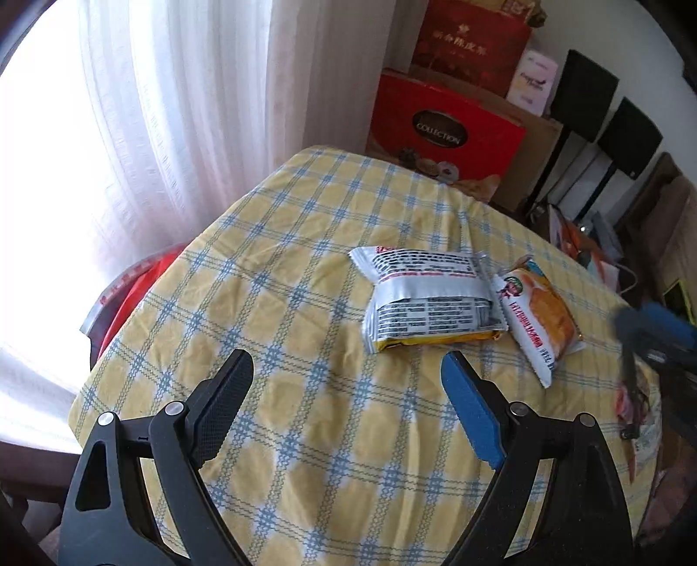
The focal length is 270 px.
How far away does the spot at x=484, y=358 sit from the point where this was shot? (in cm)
16.0
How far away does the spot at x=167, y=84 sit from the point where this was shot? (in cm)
19.2
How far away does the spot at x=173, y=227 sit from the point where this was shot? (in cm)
34.8
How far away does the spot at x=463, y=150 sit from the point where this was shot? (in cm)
46.4
